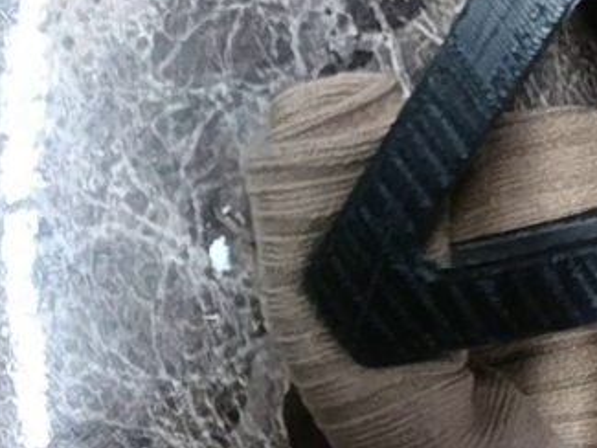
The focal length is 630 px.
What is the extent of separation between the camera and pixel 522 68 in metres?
0.062

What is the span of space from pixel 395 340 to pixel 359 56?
5.0 cm

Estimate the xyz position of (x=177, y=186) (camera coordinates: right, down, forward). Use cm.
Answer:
(-1.9, -0.6, 9.7)

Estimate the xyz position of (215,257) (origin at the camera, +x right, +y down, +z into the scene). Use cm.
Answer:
(-1.3, 0.5, 9.8)

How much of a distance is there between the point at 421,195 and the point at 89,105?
0.055m

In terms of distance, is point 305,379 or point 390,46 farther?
point 390,46

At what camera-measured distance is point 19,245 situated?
93 mm

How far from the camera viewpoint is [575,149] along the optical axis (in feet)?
0.313

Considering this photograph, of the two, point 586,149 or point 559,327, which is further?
point 586,149

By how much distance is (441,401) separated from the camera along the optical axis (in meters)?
0.079

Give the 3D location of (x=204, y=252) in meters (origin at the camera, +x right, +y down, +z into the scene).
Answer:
(-0.015, 0.004, 0.098)

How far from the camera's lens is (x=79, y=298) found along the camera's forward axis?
0.094m

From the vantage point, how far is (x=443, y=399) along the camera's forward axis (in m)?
0.080

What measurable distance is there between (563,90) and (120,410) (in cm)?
9.6

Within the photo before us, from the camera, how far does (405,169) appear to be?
0.071m

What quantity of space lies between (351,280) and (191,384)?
0.036 m

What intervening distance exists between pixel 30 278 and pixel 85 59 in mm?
35

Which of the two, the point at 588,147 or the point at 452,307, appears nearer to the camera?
the point at 452,307

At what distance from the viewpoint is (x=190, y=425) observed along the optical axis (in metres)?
0.096

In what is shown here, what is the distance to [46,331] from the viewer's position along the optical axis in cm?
9.3
